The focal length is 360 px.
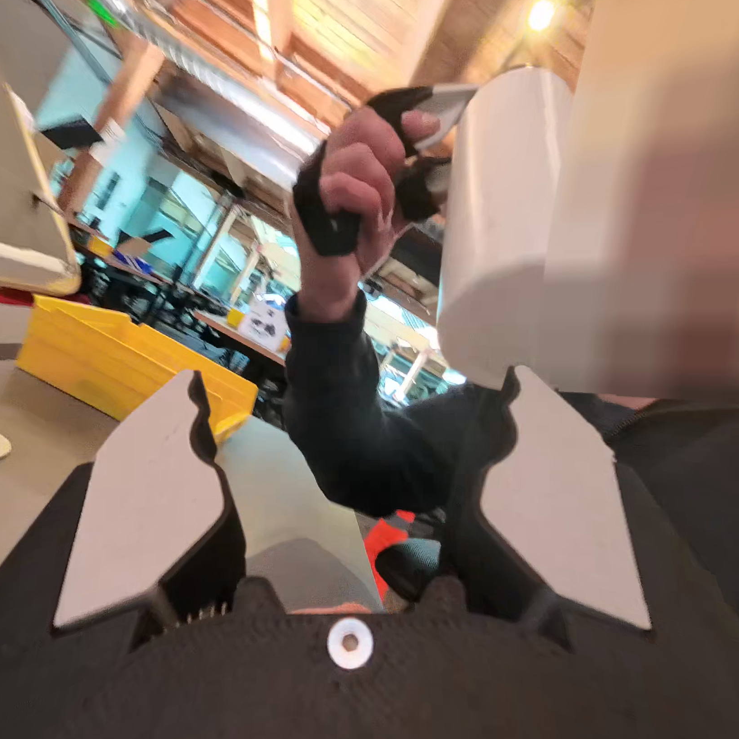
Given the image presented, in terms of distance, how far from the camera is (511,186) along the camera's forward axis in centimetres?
14.0

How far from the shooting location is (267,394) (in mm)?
3396

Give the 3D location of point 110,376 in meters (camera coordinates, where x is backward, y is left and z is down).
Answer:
(-0.477, 0.351, 0.011)

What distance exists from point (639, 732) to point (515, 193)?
0.142m

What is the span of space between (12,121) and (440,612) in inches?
20.43

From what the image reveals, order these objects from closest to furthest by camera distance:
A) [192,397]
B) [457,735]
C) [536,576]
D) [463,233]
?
[457,735] → [536,576] → [192,397] → [463,233]

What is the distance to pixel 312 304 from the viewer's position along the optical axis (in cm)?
31.8

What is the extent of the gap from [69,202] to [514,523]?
5.146 meters

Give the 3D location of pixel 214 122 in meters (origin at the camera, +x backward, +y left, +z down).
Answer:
(-4.183, 1.744, -2.756)

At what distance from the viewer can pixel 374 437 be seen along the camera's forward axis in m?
0.425

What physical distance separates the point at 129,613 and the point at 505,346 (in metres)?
0.135

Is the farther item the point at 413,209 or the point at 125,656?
the point at 413,209

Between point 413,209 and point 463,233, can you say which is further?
point 413,209

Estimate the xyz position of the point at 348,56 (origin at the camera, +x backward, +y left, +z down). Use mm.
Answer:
(-3610, 203, -2931)

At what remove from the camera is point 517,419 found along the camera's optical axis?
96mm

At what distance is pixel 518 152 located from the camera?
0.151 metres

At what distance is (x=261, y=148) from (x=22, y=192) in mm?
4708

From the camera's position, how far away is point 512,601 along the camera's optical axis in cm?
6.3

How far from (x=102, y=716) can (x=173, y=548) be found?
0.025 metres

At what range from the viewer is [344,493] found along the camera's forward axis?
45.7cm

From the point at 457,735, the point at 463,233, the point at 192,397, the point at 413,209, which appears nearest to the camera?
the point at 457,735

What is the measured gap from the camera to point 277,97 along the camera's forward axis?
3.925 metres
